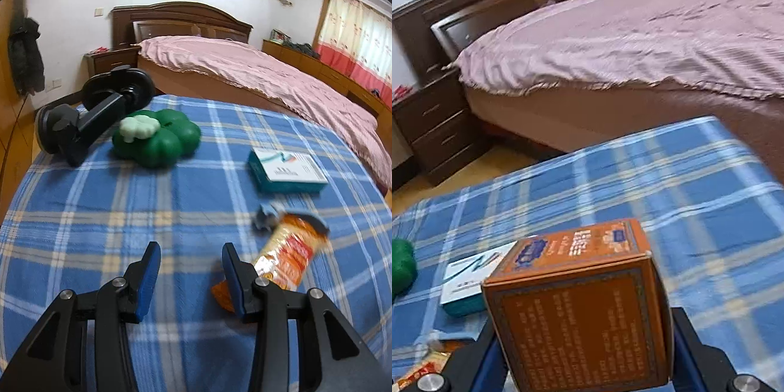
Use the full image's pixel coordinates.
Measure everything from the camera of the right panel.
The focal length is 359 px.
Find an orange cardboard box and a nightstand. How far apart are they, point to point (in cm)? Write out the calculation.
Orange cardboard box: at (586, 310), depth ≈ 9.5 cm
Nightstand: at (435, 123), depth ≈ 169.8 cm
Gap across the image ≈ 96.6 cm
Depth gap = 169.8 - 9.5 = 160.3 cm
Total distance = √(gap across the image² + depth gap²) = √(96.6² + 160.3²) = 187.2 cm
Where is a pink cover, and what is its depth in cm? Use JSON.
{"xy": [702, 53], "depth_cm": 75.0}
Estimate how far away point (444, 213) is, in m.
0.419
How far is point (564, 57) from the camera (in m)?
1.134
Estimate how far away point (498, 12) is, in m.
1.894
